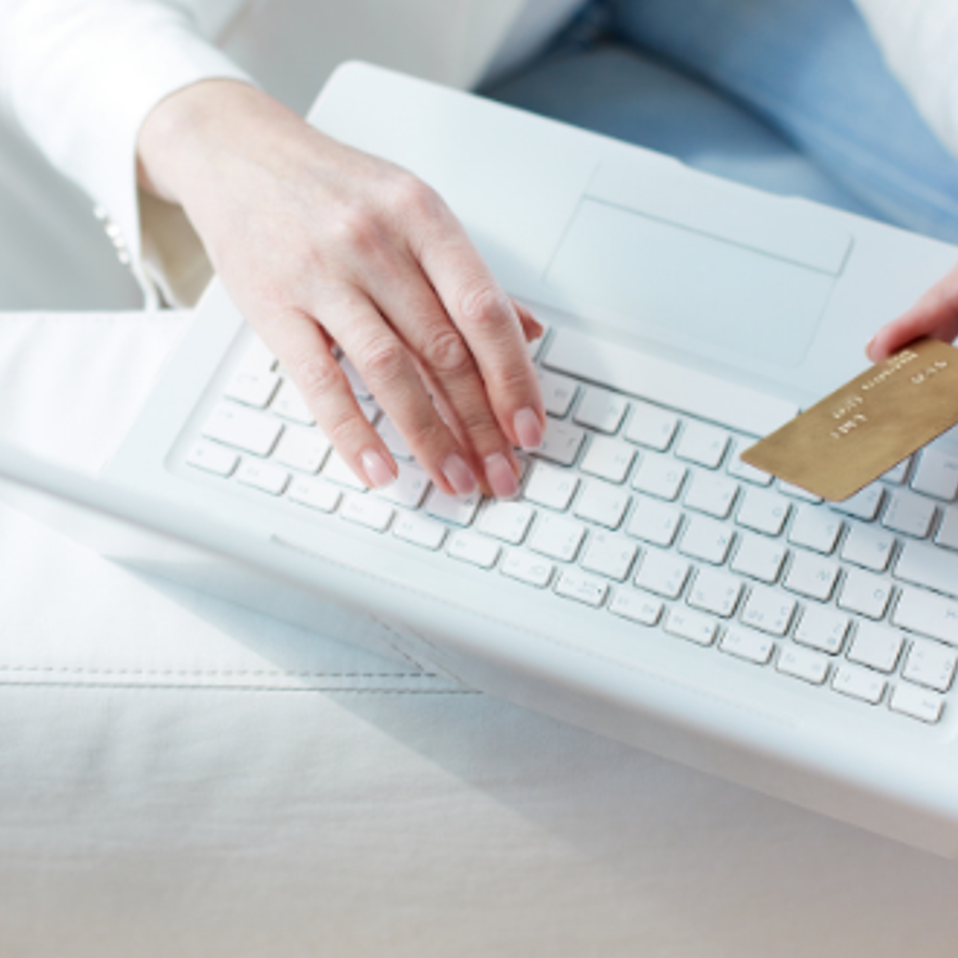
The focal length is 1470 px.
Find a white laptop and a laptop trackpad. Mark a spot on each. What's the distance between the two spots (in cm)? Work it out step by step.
White laptop: pixel (643, 483), depth ≈ 48.7 cm
Laptop trackpad: pixel (701, 274), depth ≈ 53.1 cm
Difference across the image ≈ 8.0 cm
Depth difference = 53.1 - 48.7 = 4.4 cm
Total distance = √(difference across the image² + depth difference²) = √(8.0² + 4.4²) = 9.1 cm
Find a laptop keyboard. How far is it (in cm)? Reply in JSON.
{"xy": [674, 532], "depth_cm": 47.9}
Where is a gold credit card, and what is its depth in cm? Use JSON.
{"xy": [875, 419], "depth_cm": 45.1}
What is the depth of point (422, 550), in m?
0.477
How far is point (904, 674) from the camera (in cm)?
45.1
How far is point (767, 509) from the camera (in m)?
0.480
